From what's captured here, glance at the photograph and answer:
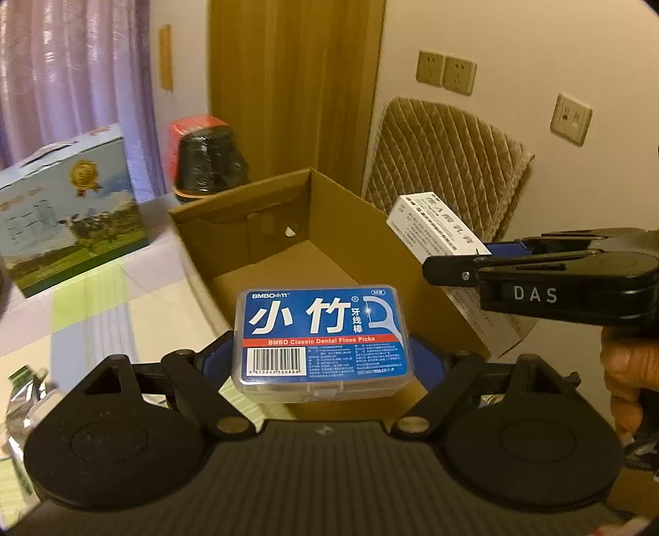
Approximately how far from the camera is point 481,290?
0.13 m

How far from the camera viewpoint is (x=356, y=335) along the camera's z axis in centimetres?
13.5

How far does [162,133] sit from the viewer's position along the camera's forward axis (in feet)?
3.41

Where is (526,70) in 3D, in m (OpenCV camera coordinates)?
(0.438, -0.414, 0.459)

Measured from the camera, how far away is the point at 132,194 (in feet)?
1.32

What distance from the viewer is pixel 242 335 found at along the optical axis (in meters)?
0.13

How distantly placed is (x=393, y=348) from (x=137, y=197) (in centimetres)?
147.6

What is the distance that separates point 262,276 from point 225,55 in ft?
1.53

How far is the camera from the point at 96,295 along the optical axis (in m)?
0.37

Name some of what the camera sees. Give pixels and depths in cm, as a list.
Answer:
- open brown cardboard box [288, 252]: 48.0 cm
- pastel checked tablecloth [107, 313]: 35.4 cm
- blue label [321, 338]: 13.4 cm

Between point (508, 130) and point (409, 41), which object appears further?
point (409, 41)

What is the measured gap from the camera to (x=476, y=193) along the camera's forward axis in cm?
62.7

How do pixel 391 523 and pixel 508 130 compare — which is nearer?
pixel 391 523

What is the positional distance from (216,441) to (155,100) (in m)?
1.35

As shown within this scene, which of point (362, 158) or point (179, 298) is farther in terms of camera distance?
point (362, 158)

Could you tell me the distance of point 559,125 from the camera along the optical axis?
45.6 centimetres

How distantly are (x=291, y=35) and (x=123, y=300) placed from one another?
2.092ft

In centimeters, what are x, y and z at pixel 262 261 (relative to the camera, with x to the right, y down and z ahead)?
(-9.5, -0.2, 45.9)
